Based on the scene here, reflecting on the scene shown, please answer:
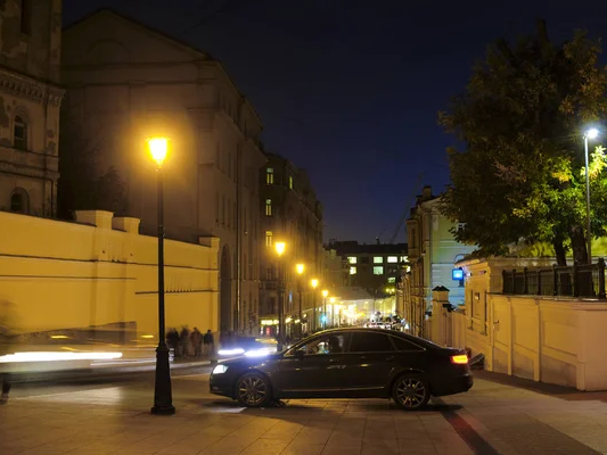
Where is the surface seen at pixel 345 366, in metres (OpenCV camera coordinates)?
(0.76, 2.52, 13.26)

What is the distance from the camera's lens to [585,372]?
571 inches

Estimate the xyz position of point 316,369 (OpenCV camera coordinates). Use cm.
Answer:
(23, 257, 1335)

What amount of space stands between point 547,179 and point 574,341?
876cm

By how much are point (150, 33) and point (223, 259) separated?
14.8m

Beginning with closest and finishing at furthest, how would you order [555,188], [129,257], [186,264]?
[555,188]
[129,257]
[186,264]

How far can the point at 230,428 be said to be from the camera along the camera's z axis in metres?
10.8

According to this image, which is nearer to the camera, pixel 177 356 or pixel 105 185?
pixel 177 356

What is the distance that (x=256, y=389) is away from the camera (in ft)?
44.2

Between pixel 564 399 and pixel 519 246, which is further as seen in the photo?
pixel 519 246

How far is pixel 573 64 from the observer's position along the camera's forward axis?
2254 cm

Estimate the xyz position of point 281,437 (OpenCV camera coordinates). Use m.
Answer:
(-0.30, 2.88, 10.11)

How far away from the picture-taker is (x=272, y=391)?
1343 cm

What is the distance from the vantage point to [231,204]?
165 feet

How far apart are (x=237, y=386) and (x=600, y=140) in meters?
15.3

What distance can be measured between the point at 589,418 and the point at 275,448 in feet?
16.6

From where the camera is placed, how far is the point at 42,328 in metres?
22.4

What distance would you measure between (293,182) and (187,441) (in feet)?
226

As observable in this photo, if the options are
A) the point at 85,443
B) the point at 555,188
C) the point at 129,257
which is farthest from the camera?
the point at 129,257

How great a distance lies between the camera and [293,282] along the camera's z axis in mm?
76343

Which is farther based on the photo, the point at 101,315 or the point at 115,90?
the point at 115,90

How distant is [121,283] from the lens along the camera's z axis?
90.9 ft

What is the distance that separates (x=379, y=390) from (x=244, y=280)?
40.4m
